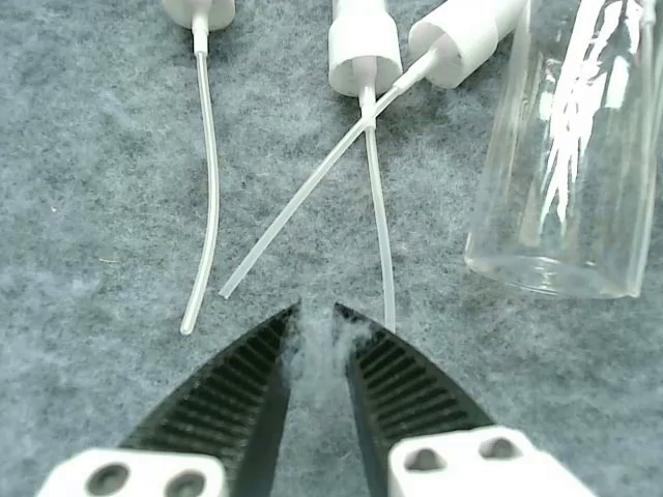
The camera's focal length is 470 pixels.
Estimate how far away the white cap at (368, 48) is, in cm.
14.8
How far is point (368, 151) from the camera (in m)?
0.156
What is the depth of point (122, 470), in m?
0.072
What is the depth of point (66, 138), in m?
0.162
